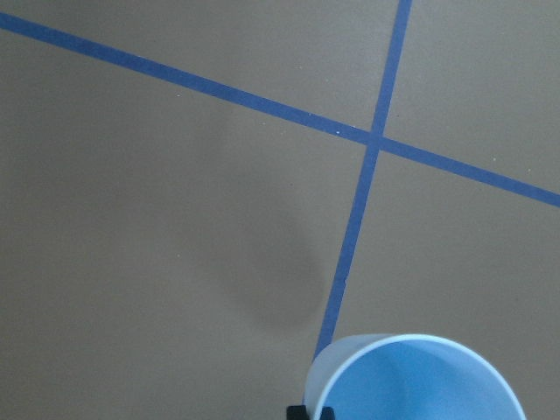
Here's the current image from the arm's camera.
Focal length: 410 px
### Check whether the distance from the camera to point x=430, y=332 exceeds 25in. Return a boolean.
False

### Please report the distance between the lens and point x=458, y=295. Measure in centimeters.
Approximately 30.6cm.

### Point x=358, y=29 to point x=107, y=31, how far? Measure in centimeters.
Approximately 17.3cm.

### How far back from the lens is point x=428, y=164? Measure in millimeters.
I'd say 304mm.

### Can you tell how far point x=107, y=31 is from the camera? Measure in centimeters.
26.2cm or so.

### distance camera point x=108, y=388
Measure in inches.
That's 10.1in.

